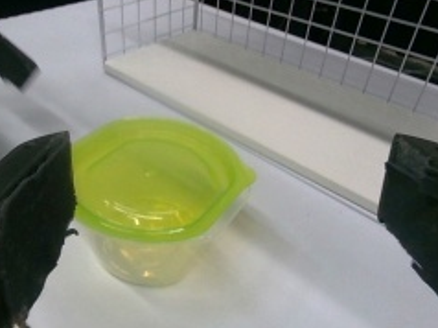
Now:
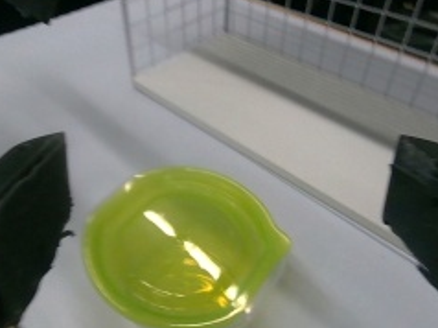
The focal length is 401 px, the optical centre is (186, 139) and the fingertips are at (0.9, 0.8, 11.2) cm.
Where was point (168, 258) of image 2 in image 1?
[137, 187]
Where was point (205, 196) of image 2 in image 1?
[175, 141]
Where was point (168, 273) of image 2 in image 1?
[138, 200]
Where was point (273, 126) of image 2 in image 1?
[239, 105]
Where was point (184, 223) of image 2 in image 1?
[155, 163]
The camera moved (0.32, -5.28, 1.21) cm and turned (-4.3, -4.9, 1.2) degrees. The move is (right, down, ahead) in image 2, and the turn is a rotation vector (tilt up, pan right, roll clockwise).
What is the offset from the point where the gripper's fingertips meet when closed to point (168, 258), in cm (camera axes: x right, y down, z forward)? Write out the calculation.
Match in image 1: (137, 187)
Lens distortion: small
With the camera's turn undone = (137, 187) rotated by (4.3, 4.9, -1.2) degrees = (172, 157)
Parallax in y = 157 - 258 = -101 px
Pixels from centre = 157 - 139 = 18 px
Depth = (focal length * move down - pixels from centre * move ahead) / parallax = (401 * (-5.28) - 18 * 1.21) / (-101) = (-2117.28 - 21.78) / (-101) = -2139.06 / (-101) = 21.2 cm
Right of the camera = (x - centre x) * depth / focal length = (168 - 186) * 21.2 / 401 = -1.0 cm
Down from the camera = (y - centre y) * depth / focal length = (258 - 139) * 21.2 / 401 = 6.3 cm
From the fingertips = (right, down, depth) - fingertips = (-1.0, 6.3, 21.2) - (0.9, 0.8, 11.2) = (-1.9, 5.5, 10.0) cm
Between the fingers? no
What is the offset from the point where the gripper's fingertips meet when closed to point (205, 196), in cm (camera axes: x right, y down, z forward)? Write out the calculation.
Match in image 1: (175, 141)
Lens distortion: small
With the camera's turn undone = (175, 141) rotated by (4.3, 4.9, -1.2) degrees = (209, 111)
Parallax in y = 111 - 196 = -85 px
Pixels from centre = 111 - 139 = -28 px
Depth = (focal length * move down - pixels from centre * move ahead) / parallax = (401 * (-5.28) - (-28) * 1.21) / (-85) = (-2117.28 - (-33.88)) / (-85) = -2083.4 / (-85) = 24.5 cm
Right of the camera = (x - centre x) * depth / focal length = (205 - 186) * 24.5 / 401 = 1.2 cm
Down from the camera = (y - centre y) * depth / focal length = (196 - 139) * 24.5 / 401 = 3.5 cm
From the fingertips = (right, down, depth) - fingertips = (1.2, 3.5, 24.5) - (0.9, 0.8, 11.2) = (0.3, 2.7, 13.3) cm
Between the fingers? no
